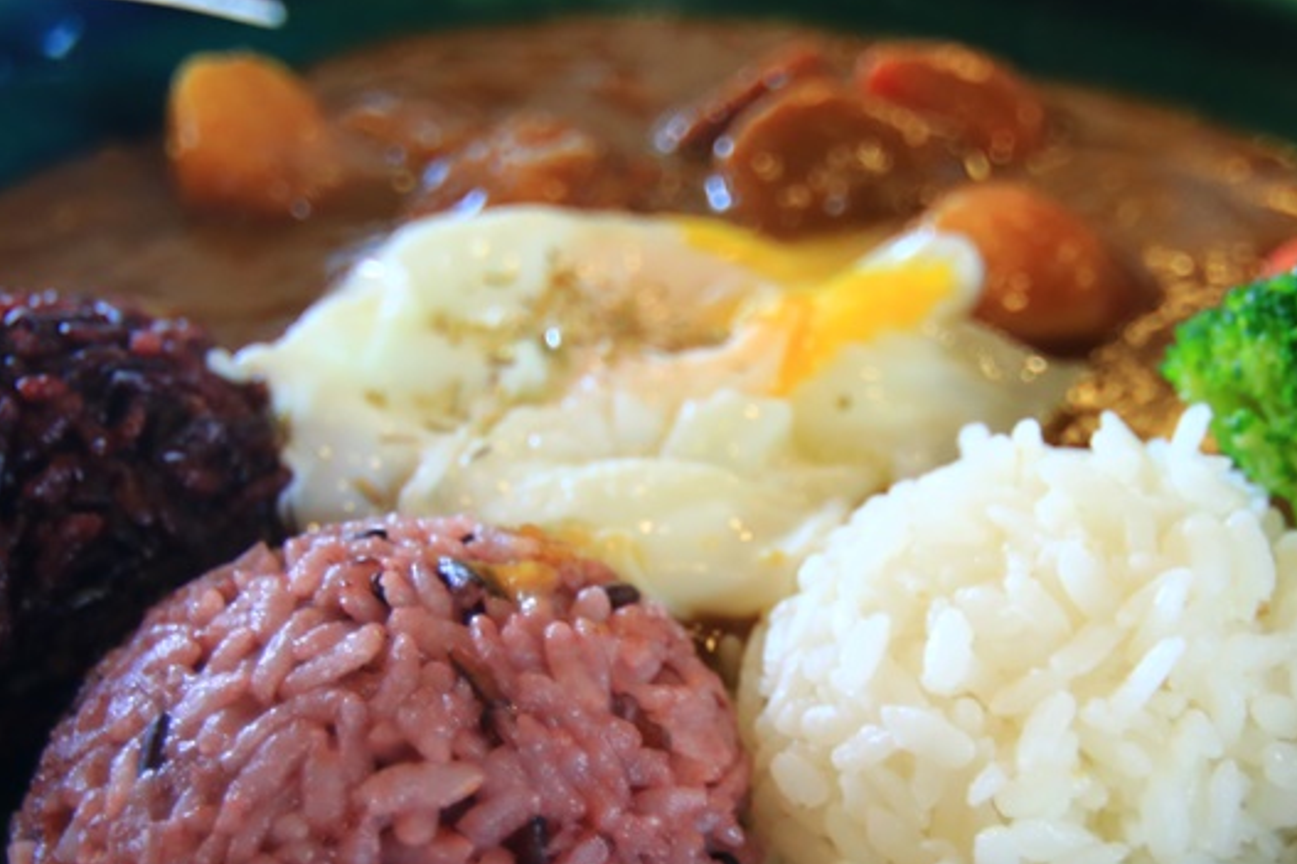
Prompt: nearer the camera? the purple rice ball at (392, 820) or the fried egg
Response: The purple rice ball

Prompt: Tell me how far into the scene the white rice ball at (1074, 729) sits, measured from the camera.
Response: 224 mm

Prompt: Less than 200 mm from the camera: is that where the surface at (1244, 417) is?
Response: No

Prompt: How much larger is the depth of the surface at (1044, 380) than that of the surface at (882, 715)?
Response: 78 mm

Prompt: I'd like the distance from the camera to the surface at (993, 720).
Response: 227 mm

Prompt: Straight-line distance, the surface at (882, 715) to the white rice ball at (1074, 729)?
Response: 17 mm

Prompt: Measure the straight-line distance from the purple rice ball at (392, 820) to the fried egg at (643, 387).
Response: 91 mm

